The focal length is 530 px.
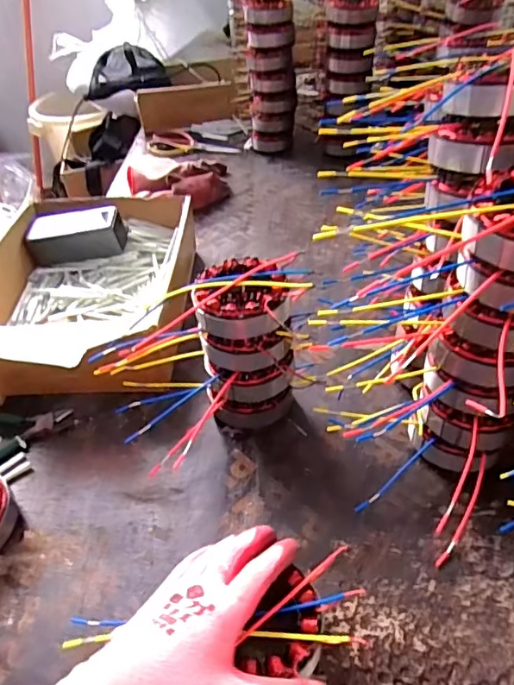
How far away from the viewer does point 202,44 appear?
1412 millimetres

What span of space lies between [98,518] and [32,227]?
44.3 cm

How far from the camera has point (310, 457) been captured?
50.6cm

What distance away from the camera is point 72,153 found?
1.427 m

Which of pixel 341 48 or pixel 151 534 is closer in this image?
pixel 151 534

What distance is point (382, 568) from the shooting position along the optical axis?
422mm

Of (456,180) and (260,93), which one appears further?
(260,93)

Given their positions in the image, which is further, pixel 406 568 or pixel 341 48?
pixel 341 48

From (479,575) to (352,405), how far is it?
0.655ft

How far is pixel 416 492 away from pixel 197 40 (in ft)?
4.442

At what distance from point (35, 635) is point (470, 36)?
29.48 inches

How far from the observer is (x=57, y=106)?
1.670m

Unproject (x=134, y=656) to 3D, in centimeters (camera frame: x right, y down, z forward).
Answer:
(-6.9, 17.8, 29.9)

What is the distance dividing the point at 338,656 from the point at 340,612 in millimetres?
30

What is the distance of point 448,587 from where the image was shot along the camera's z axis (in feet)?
1.332

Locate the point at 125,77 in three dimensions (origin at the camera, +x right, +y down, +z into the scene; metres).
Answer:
(-0.306, -0.617, 1.224)

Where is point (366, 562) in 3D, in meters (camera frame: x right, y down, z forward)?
(0.089, 0.178, 0.426)

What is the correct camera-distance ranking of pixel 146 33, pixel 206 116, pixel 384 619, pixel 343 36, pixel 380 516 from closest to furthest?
pixel 384 619
pixel 380 516
pixel 343 36
pixel 206 116
pixel 146 33

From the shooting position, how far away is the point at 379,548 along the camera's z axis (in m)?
0.435

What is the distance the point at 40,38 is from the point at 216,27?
68.2cm

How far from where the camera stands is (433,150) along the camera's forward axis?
0.437 metres

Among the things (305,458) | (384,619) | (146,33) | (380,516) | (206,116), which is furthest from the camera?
(146,33)

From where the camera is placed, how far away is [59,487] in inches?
19.68
